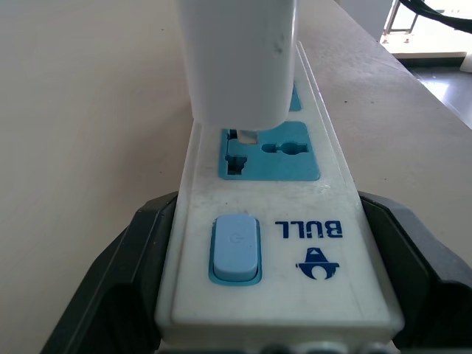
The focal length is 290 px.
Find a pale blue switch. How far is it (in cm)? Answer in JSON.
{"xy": [237, 245], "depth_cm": 7.3}
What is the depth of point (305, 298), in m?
0.068
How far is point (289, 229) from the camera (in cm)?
8.0
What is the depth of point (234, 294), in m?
0.068
